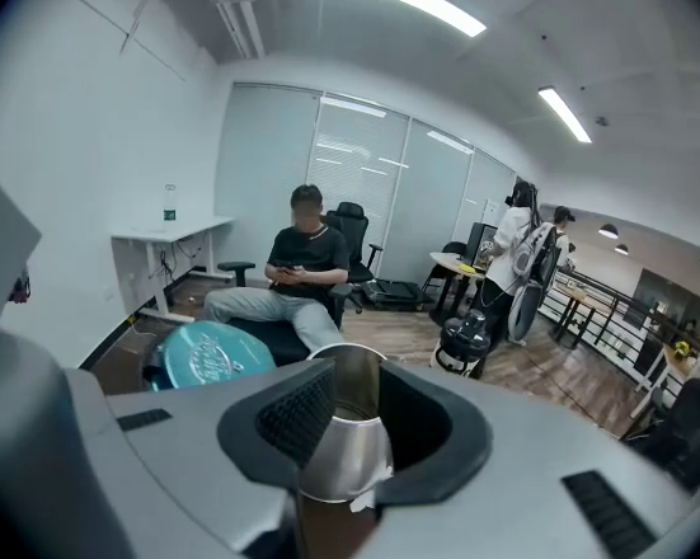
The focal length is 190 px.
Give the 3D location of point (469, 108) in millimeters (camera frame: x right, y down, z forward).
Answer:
(1735, -2484, 1925)

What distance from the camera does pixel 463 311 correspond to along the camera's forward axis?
248.9 cm

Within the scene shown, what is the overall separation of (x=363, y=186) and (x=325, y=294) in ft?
5.524

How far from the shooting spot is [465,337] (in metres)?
0.278

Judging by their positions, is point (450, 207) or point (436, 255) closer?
point (436, 255)

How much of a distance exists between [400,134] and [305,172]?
1299mm

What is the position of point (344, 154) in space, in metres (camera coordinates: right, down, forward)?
(-0.069, -1.491, 2.041)

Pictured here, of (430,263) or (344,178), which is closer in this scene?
(344,178)

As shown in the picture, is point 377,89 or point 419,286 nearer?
point 377,89

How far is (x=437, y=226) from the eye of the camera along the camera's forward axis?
8.461 ft

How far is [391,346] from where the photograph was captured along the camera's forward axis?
5.680 ft

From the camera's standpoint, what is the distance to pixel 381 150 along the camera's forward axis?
207.5 centimetres

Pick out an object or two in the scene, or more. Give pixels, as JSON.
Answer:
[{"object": "lid", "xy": [214, 356]}, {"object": "small white scrap", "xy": [360, 503]}]

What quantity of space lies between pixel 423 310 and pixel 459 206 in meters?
1.634

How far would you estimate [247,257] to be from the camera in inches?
90.94

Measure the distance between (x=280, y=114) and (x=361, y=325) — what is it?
8.389 ft

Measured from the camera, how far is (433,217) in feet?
8.253

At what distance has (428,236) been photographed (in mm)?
2619
